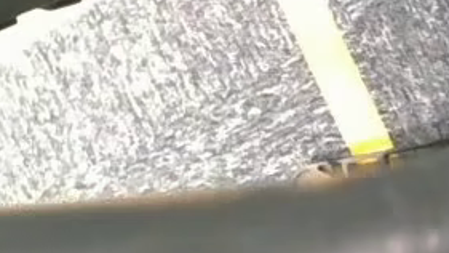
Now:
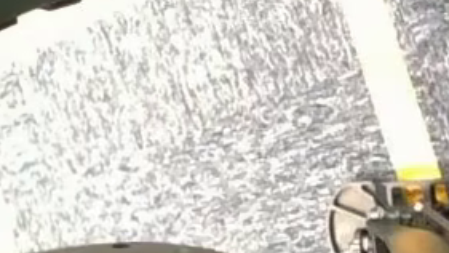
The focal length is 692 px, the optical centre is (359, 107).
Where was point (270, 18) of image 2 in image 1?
[207, 16]
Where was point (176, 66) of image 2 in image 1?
[120, 77]
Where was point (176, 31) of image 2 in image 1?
[115, 42]
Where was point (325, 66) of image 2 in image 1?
[267, 56]
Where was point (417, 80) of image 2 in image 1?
[358, 57]
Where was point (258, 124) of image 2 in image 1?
[208, 122]
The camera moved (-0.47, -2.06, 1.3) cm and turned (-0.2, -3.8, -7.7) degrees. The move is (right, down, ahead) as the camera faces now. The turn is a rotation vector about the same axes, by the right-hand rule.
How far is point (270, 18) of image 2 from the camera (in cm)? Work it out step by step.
Same point in image 1: (207, 16)
Lens distortion: small
With the camera's turn undone = (207, 16) rotated by (0.2, 3.8, 7.7) degrees = (268, -2)
Disparity in y = -2 − 18 = -20 px
Pixels from centre = -2 − 107 = -109 px
Depth = (focal length × move down − pixels from centre × move ahead) ÷ disparity = (692 × (-2.06) − (-109) × 1.3) ÷ (-20) = (-1425.52 − (-141.7)) ÷ (-20) = -1283.82 ÷ (-20) = 64.2 cm
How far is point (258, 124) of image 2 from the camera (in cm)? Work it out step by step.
Same point in image 1: (208, 122)
Lens distortion: small
With the camera's turn undone = (208, 122) rotated by (0.2, 3.8, 7.7) degrees = (255, 102)
Disparity in y = 102 − 124 = -22 px
Pixels from centre = 102 − 107 = -5 px
Depth = (focal length × move down − pixels from centre × move ahead) ÷ disparity = (692 × (-2.06) − (-5) × 1.3) ÷ (-22) = (-1425.52 − (-6.5)) ÷ (-22) = -1419.02 ÷ (-22) = 64.5 cm
